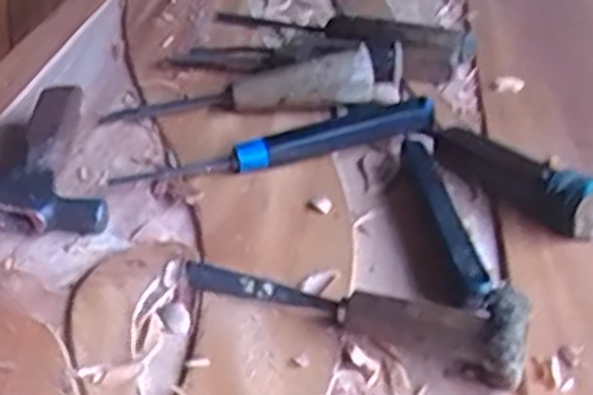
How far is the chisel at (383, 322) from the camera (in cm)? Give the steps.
Opposite edges: (187, 261), (524, 371)
Physical size ≈ 17.9 cm
Size in pixels = √((524 - 187)² + (371 - 261)²) = 354 px
Focal length ≈ 870 px
Distance from the camera = focal length × physical size / size in pixels = 870 × 17.9 / 354 = 44.0 cm
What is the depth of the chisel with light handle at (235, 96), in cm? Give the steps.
Opposite edges: (97, 123), (368, 50)
Physical size ≈ 21.4 cm
Size in pixels = √((368 - 97)² + (123 - 50)²) = 281 px
Distance from the camera = focal length × physical size / size in pixels = 870 × 21.4 / 281 = 66.3 cm
